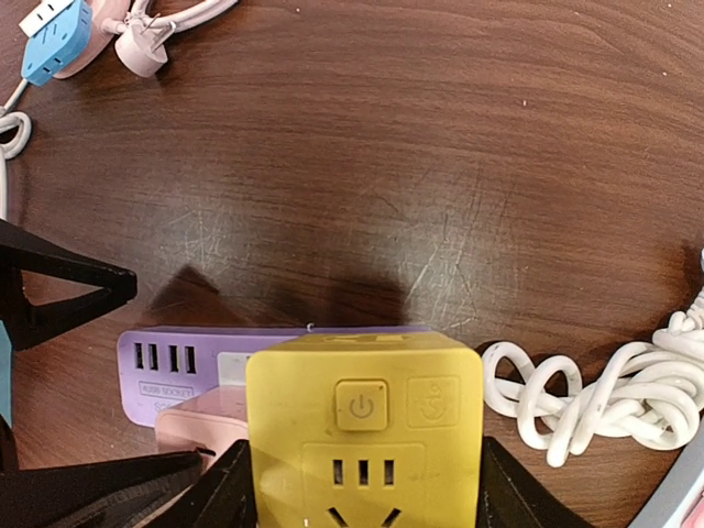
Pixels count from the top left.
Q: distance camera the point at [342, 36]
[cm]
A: ~19.2 centimeters
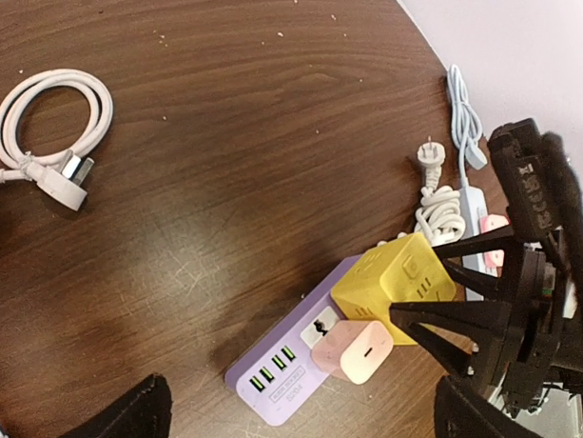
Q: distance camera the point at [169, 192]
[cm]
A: ~23.8 centimeters
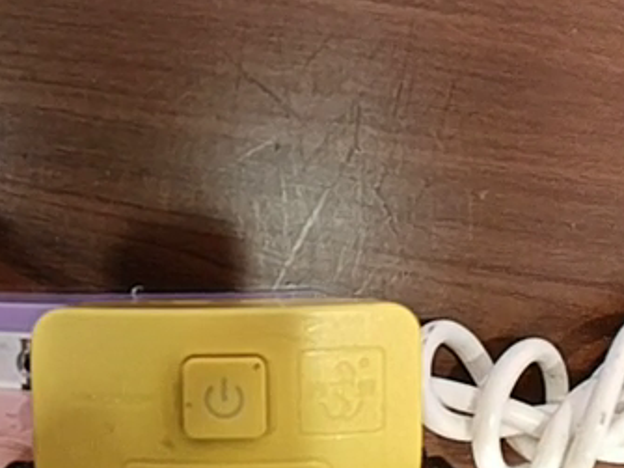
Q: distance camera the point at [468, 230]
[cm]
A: ~19.0 centimeters
